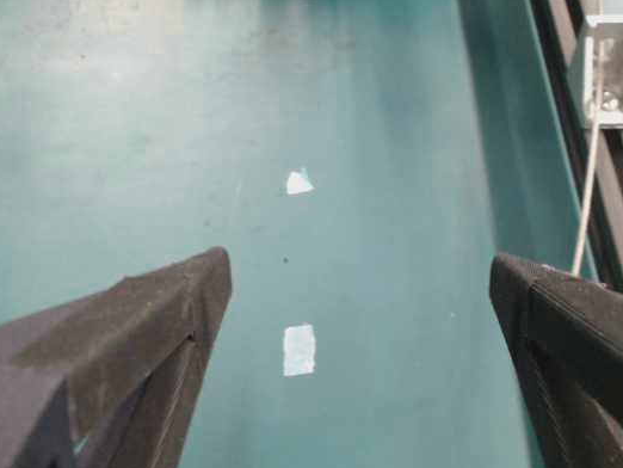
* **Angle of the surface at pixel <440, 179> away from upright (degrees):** 90°
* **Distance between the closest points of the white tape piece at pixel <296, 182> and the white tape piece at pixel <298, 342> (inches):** 2.3 inches
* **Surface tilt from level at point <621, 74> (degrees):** 80°
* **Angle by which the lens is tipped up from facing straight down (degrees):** 36°
